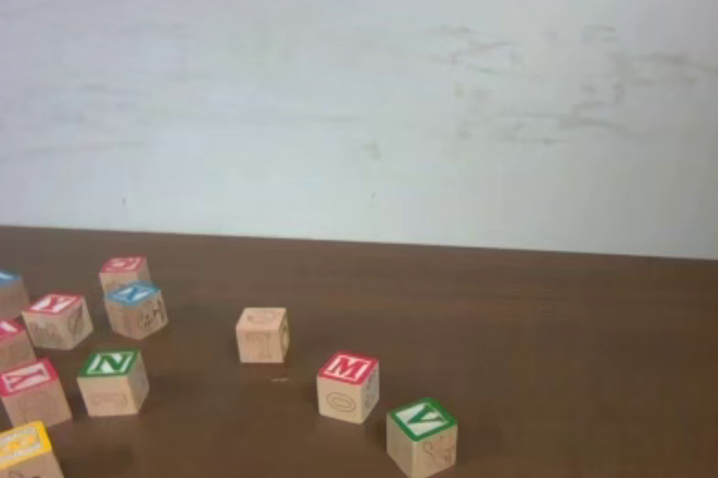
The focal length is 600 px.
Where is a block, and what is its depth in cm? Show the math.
Position in the image: (348, 378)
Edge pixels: (348, 354), (348, 420)
Apparent span = 420 − 354 = 66 px
Actual span ≈ 4.2 cm
Distance from the camera = focal length × actual span ÷ apparent span = 600 × 4.2 ÷ 66 = 38.2 cm
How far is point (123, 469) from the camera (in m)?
0.337
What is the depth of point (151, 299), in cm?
45.5
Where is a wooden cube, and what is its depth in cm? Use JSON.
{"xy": [19, 462], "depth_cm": 29.9}
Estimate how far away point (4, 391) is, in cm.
34.7
